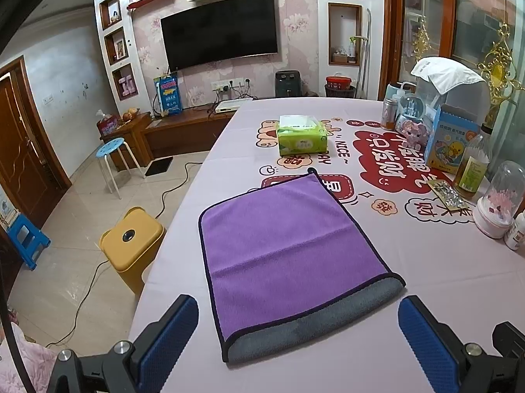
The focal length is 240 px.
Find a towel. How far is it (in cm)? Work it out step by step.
Position in the image: (286, 246)
Edges: (209, 292), (367, 236)
Size in pixels = √((367 - 209)² + (292 - 236)²) = 168 px
True size ≈ 29.9 cm
Depth = focal length × true size / size in pixels = 240 × 29.9 / 168 = 42.7 cm
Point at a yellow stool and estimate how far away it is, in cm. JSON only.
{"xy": [132, 242], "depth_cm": 84.7}
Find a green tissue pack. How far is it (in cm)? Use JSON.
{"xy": [301, 138], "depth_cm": 60.5}
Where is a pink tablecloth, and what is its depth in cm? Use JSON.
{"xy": [374, 355], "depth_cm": 29.7}
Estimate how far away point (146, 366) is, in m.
0.061
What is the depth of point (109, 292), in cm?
115.9
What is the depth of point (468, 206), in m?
0.496
